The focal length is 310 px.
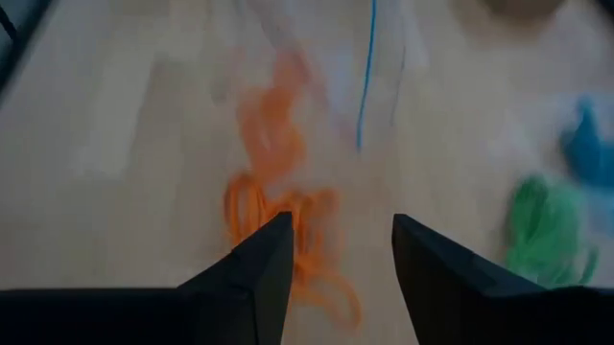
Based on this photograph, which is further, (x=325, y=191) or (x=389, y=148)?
(x=389, y=148)

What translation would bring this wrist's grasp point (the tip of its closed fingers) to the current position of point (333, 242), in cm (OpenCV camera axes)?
(0.7, 3.6, 13.5)

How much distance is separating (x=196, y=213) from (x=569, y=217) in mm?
304

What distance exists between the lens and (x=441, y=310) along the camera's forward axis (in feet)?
0.228

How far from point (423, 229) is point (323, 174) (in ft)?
0.610

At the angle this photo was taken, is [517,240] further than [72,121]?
No

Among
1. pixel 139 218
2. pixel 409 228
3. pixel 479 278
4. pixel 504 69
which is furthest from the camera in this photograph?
pixel 504 69

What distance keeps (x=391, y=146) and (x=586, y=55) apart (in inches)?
12.91

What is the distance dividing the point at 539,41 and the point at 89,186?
0.538m

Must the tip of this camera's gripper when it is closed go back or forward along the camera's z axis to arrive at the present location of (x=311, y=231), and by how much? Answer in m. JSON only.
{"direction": "forward", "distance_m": 0.136}

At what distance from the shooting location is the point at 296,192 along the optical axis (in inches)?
10.31

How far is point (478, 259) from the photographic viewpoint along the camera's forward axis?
6.9cm

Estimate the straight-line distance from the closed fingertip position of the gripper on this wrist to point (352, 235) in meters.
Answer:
0.145

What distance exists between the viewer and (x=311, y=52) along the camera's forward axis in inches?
13.70

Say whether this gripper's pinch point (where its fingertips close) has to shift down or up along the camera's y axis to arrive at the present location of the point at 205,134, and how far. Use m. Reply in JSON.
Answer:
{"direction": "up", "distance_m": 0.054}

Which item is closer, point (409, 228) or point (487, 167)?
point (409, 228)

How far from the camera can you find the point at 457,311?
2.49 inches

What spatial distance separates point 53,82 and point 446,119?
38.7 cm

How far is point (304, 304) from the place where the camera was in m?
0.220

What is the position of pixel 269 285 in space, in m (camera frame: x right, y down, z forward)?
(-0.010, 0.026, 0.072)

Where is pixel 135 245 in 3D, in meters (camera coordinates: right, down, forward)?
(-0.129, 0.053, 0.227)

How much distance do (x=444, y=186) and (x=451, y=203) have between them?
0.017 metres

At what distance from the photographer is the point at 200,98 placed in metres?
0.300

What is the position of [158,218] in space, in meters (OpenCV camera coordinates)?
(-0.117, 0.034, 0.239)

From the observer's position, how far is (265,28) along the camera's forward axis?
14.15 inches

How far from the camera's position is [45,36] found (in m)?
0.317

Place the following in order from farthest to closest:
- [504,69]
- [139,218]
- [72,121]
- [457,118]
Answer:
[504,69] → [457,118] → [72,121] → [139,218]
